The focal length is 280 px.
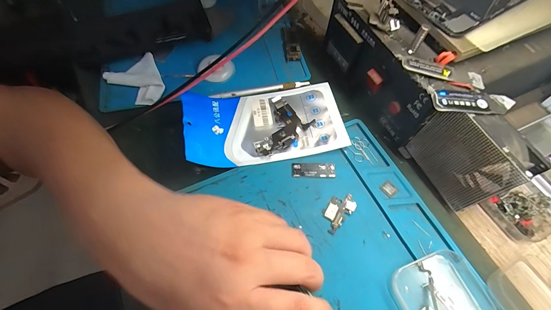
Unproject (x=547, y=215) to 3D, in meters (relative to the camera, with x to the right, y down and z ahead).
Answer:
(0.267, 0.059, 0.271)

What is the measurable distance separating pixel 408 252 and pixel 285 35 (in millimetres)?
293

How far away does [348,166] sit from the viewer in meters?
0.284

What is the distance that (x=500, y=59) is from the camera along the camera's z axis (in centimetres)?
25.2

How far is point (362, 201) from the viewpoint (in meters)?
0.265

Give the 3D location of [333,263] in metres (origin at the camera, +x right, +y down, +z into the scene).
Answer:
(0.051, 0.095, 0.242)

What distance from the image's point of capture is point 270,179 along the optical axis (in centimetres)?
27.7

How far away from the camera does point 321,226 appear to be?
0.838 ft

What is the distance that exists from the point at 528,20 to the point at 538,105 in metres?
0.141

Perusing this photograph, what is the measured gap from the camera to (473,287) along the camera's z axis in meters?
0.230

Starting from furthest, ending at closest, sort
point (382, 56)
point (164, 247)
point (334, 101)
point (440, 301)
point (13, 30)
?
point (13, 30), point (334, 101), point (382, 56), point (440, 301), point (164, 247)

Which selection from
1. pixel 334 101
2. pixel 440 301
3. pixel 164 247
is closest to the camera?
pixel 164 247

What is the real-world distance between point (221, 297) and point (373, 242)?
6.01 inches

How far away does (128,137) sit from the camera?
0.971 ft

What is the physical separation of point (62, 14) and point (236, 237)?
31.03 inches

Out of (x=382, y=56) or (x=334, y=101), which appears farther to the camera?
(x=334, y=101)

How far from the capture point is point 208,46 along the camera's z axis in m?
0.348

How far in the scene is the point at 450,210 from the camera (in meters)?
0.272

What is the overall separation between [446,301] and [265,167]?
19.2 centimetres

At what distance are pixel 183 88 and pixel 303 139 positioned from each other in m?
0.132

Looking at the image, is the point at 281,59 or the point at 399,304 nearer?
the point at 399,304

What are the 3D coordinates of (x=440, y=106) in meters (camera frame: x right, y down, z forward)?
(0.128, -0.038, 0.214)

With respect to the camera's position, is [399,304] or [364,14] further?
[364,14]
